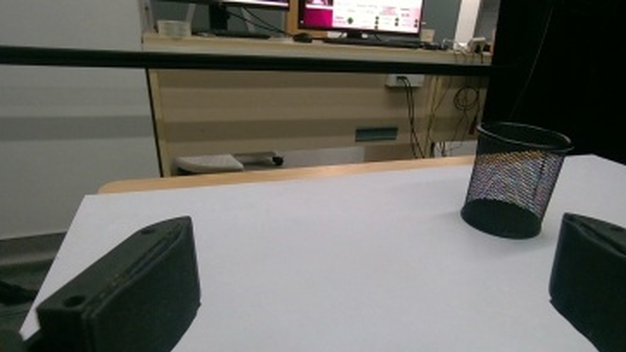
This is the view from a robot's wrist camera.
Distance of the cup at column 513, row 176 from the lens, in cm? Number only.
35.3
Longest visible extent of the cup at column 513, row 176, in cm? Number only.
12.7
